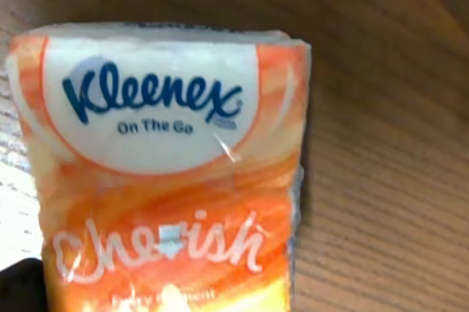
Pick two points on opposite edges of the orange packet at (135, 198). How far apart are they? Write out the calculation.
Actual size ≈ 4.6 cm
Endpoints: (39, 198), (297, 198)
Size in the image = 297 - 39 = 258 px
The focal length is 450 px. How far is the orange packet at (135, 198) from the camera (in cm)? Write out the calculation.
Depth = focal length * actual size / size in the image = 450 * 4.6 / 258 = 8.0 cm
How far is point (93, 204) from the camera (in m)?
0.08
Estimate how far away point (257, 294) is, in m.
0.09
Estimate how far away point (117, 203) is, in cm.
7.9
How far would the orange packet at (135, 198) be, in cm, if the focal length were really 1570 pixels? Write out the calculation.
Depth = focal length * actual size / size in the image = 1570 * 4.6 / 258 = 28.0 cm
